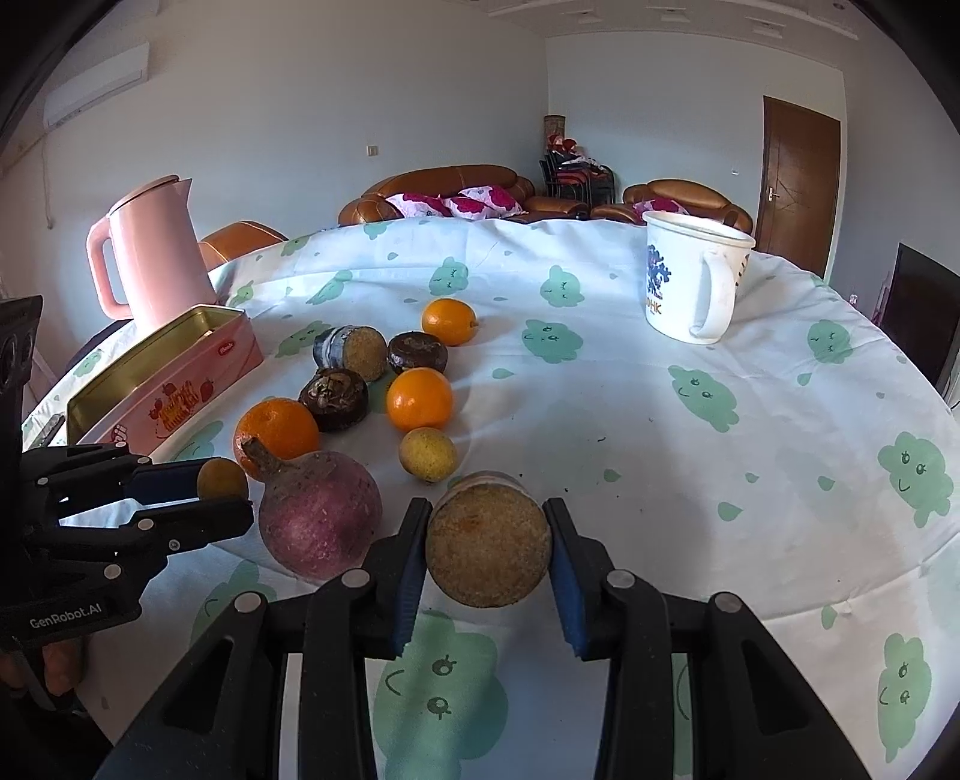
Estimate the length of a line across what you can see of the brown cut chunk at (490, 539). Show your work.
True size ≈ 3.5 cm
Opposite edges: (427, 535), (551, 543)
Size in the image = √((551 - 427)² + (543 - 535)²) = 124 px
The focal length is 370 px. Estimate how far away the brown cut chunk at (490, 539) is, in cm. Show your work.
Distance = focal length · true size / size in the image = 370 · 3.5 / 124 = 10.4 cm
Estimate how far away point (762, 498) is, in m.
0.143
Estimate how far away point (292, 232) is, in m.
2.170
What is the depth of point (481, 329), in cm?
28.7
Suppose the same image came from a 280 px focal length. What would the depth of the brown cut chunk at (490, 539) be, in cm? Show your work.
Distance = focal length · true size / size in the image = 280 · 3.5 / 124 = 7.9 cm
